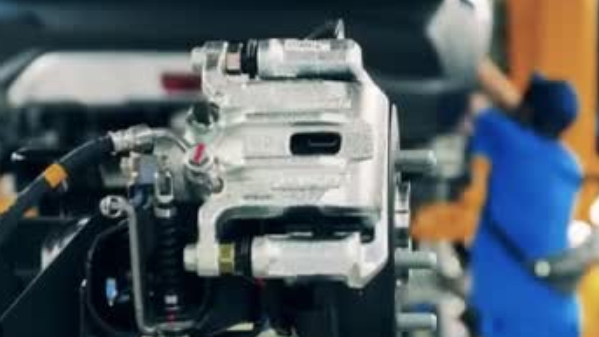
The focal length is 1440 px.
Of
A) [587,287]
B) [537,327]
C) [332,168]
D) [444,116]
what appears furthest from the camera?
[587,287]

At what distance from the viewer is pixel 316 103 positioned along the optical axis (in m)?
1.29

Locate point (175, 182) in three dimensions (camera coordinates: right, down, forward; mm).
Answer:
(-115, 13, 1343)

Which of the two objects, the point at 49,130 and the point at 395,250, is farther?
the point at 49,130

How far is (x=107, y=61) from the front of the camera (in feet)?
11.7

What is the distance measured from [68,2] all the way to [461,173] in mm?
1712

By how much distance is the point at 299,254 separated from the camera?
50.6 inches

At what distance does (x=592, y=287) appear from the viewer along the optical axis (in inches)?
241

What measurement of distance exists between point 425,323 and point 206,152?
0.40m

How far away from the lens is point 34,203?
139 centimetres

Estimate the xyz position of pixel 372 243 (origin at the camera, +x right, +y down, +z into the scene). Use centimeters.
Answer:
(7, 7, 131)

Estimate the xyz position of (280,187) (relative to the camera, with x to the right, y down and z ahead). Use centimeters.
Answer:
(-2, 2, 127)

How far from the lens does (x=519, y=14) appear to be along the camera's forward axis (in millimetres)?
6168

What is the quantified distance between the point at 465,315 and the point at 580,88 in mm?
1805

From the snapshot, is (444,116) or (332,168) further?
(444,116)

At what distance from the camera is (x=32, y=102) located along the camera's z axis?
11.8ft

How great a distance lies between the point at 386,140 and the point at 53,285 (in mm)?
383

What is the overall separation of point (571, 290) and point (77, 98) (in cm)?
173

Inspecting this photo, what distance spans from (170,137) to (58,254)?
0.20 meters

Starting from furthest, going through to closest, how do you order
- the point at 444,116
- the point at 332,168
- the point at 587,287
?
the point at 587,287, the point at 444,116, the point at 332,168

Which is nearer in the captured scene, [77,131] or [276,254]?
[276,254]

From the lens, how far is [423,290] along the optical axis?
4793 millimetres

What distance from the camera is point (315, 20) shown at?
3573 millimetres
